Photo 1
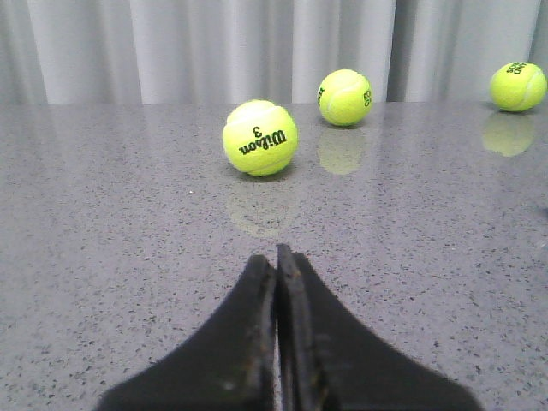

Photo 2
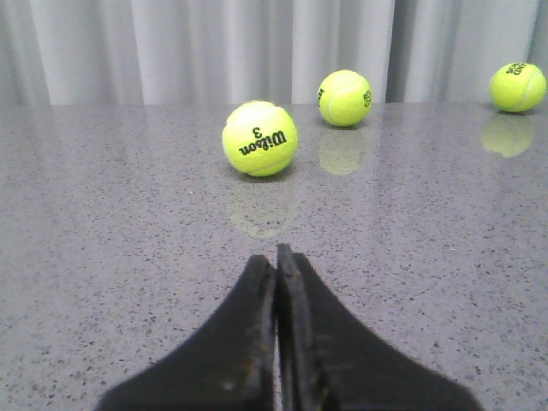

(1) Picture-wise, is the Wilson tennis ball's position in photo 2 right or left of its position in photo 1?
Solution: Left
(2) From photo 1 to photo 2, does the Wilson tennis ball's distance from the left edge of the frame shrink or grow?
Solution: Shrink
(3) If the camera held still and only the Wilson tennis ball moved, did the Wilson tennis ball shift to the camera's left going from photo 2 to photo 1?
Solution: No
